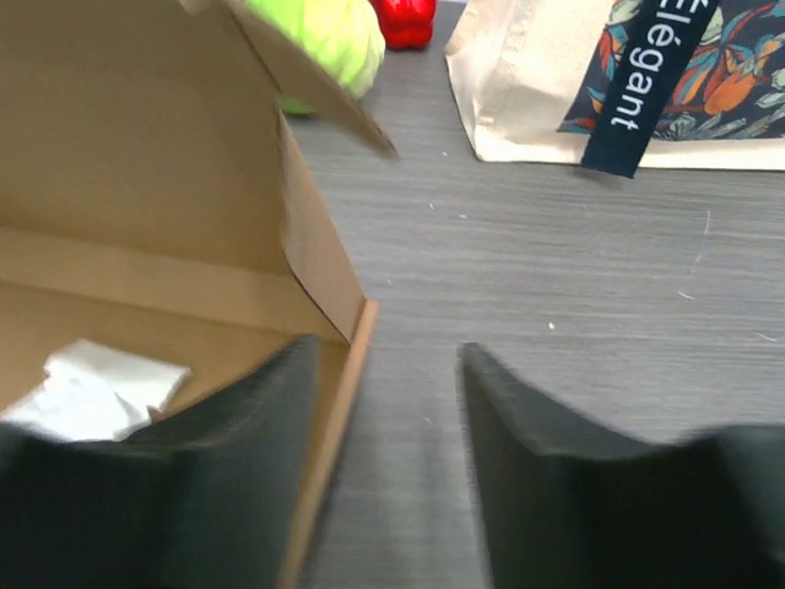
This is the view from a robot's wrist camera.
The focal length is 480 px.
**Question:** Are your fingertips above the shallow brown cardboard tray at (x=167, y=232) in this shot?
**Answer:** No.

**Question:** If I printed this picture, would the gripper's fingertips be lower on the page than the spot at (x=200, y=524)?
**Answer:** No.

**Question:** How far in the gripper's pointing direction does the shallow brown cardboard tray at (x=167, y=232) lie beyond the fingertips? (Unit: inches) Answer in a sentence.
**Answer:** The along-axis distance from the fingertips to the shallow brown cardboard tray works out to 2.6 in.

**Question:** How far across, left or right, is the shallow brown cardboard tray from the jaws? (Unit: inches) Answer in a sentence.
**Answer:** The side-to-side move that centers the gripper on the shallow brown cardboard tray is 3.7 in to the left.

